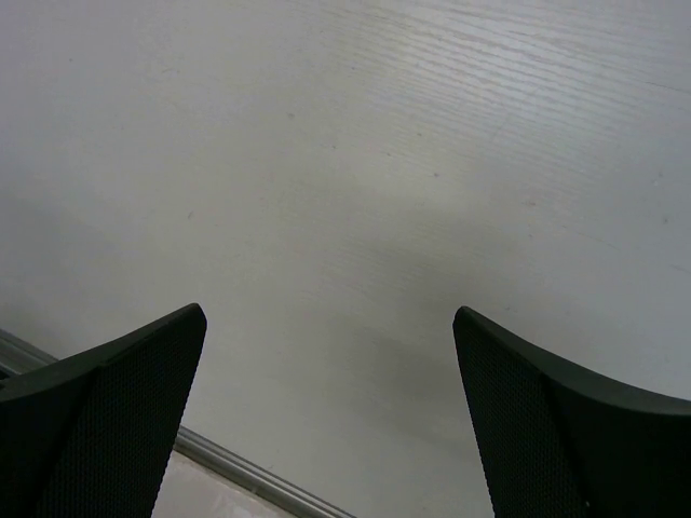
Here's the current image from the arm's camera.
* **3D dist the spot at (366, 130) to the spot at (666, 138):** 0.184 m
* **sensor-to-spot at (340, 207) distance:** 0.316 m
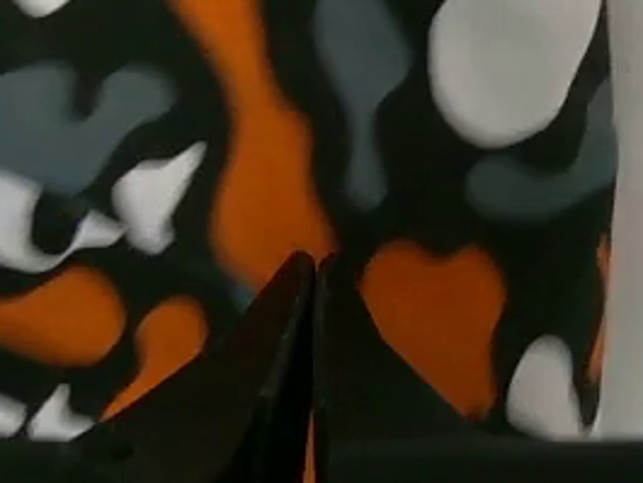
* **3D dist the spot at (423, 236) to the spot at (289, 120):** 0.031 m
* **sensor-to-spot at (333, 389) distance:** 0.093 m
